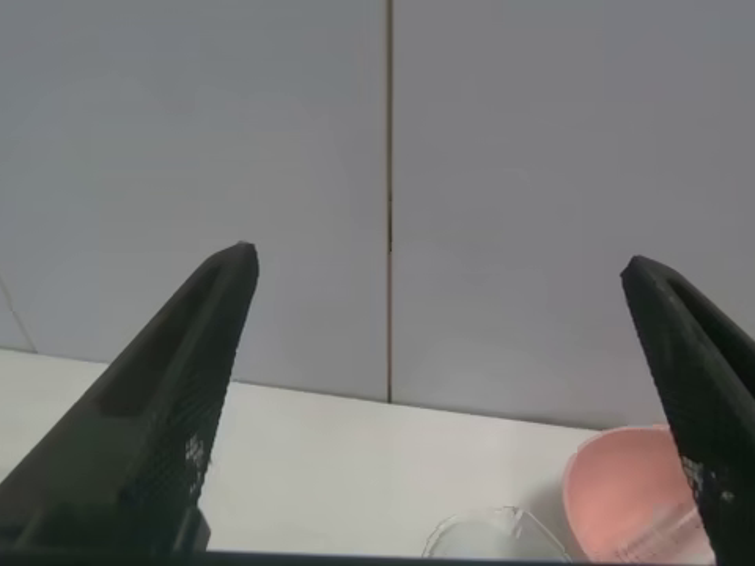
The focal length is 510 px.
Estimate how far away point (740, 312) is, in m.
0.387
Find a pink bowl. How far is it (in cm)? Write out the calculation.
Pixel: (623, 481)
Edges: (597, 435), (644, 530)
Span in the image = √((644 - 597)² + (530 - 435)²) = 106 px
Real span ≈ 8.0 cm
Distance from the camera = focal length · real span / span in the image = 510 · 8.0 / 106 = 38.5 cm
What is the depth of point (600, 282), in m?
0.394
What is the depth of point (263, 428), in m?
0.475
